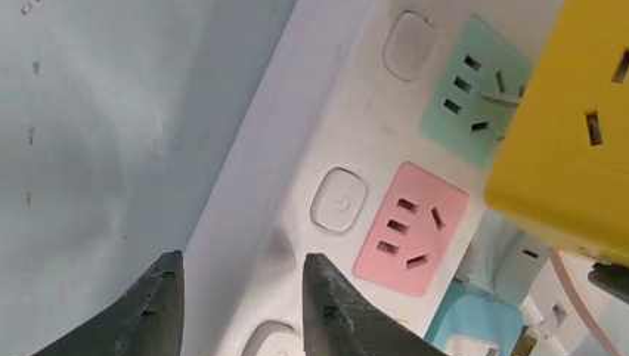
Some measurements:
**Question:** Camera distance of the surface at <127, 254>? Report lengths in inches. A rough figure will do. Format: JSON
**Answer:** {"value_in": 6}

**Question:** Who's closer to the camera, the surface at <263, 68> or the surface at <105, 355>? Format: JSON
**Answer:** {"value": "surface at <105, 355>"}

**Question:** Next, the distance between the surface at <346, 306> and the surface at <470, 14>. Report lengths in inches. A rough figure will do. Format: JSON
**Answer:** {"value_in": 4}

**Question:** Given the surface at <346, 306> and the surface at <470, 14>, return the one closer to the camera. Format: JSON
**Answer:** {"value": "surface at <346, 306>"}

**Question:** The surface at <219, 197> vs the surface at <403, 321>, which is nearer the lens? Format: JSON
**Answer:** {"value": "surface at <219, 197>"}

